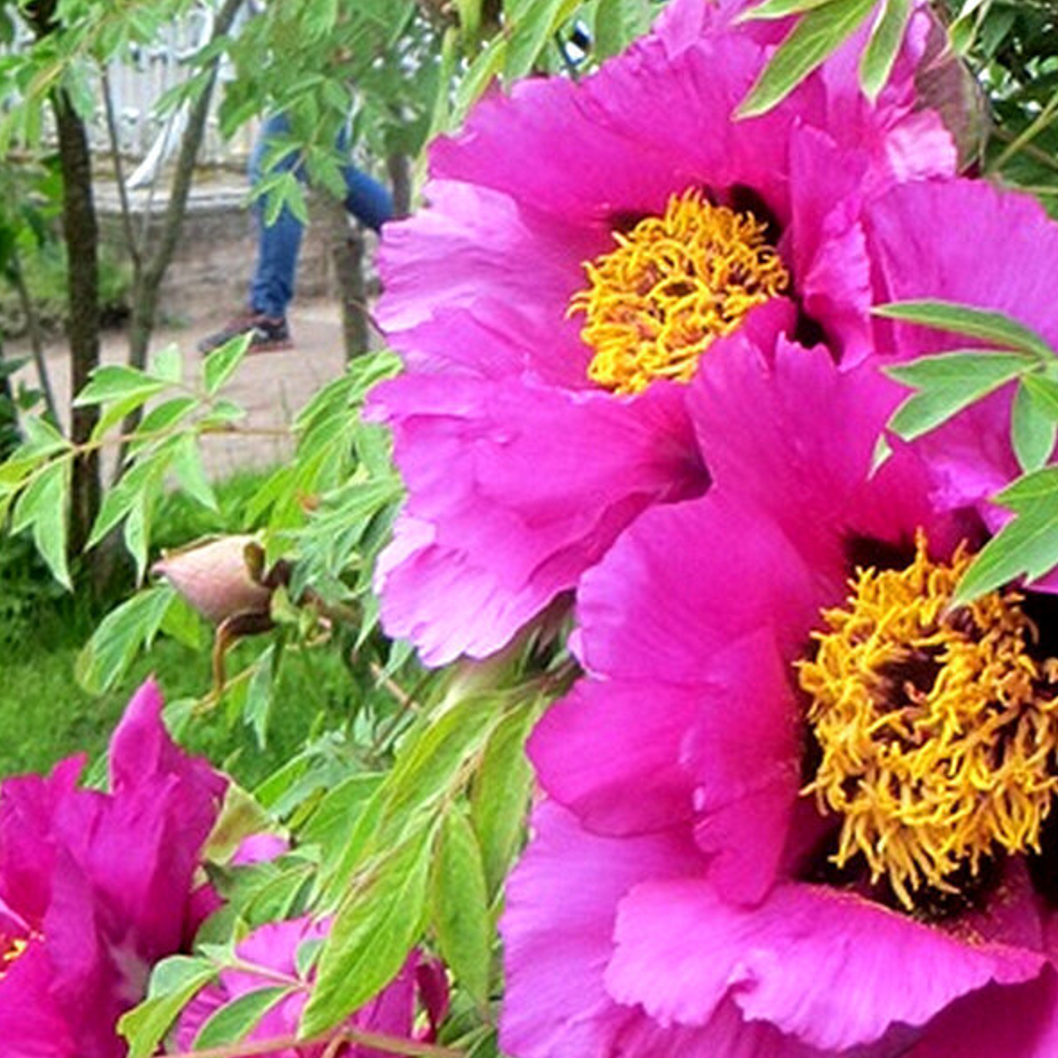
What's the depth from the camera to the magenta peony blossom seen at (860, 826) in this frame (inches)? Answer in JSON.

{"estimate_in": 34.6}

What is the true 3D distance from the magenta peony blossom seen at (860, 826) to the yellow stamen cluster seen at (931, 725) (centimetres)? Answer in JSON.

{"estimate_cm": 2.6}

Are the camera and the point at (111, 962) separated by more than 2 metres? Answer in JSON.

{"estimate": false}

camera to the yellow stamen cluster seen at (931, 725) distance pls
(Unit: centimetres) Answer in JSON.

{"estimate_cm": 88.6}

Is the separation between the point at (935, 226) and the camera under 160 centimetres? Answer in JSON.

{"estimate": true}

